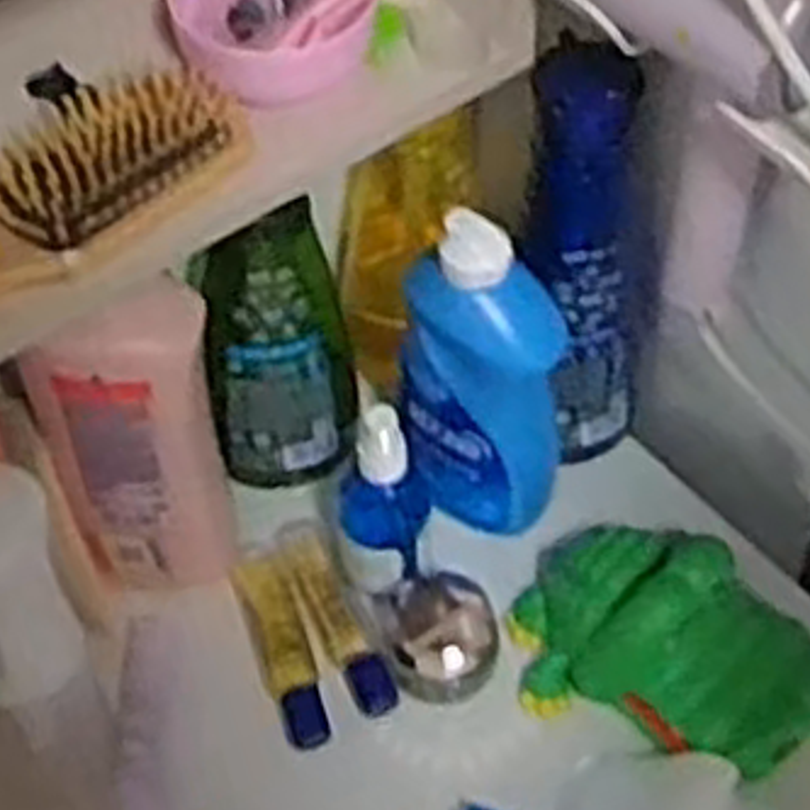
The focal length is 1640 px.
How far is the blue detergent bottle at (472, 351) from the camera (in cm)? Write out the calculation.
Endpoints: (490, 219), (474, 530)
True size ≈ 14.7 cm
Apparent size = sqrt((490 - 474)^2 + (530 - 219)^2) = 311 px
Distance from the camera = focal length * true size / apparent size = 1640 * 14.7 / 311 = 77.5 cm
